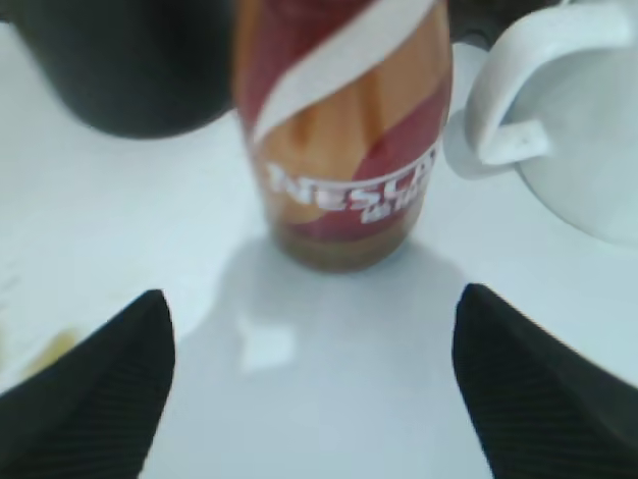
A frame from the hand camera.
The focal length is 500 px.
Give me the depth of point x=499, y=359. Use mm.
From the lens, point x=499, y=359 is about 97 millimetres away.
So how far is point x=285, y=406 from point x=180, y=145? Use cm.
The distance separating point x=285, y=406 and point x=180, y=145 is roughly 9.3 centimetres.
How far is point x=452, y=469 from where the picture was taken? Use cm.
In camera coordinates, point x=452, y=469 has a depth of 11.8 centimetres.
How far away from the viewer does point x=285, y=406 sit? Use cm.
Measured from the camera, point x=285, y=406 is 12.5 centimetres away.
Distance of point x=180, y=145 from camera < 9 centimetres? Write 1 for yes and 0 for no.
0
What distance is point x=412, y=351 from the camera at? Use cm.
Seen from the camera, point x=412, y=351 lies at a depth of 13.2 centimetres.
